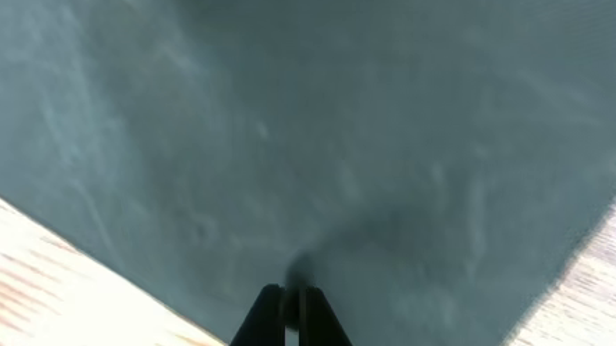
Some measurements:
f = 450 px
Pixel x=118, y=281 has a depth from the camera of 20 centimetres.
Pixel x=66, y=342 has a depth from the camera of 22 centimetres.
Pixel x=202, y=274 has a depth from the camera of 19 centimetres.
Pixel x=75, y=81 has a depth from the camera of 18 centimetres.
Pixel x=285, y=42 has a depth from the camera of 16 centimetres.
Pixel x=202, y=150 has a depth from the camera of 17 centimetres.
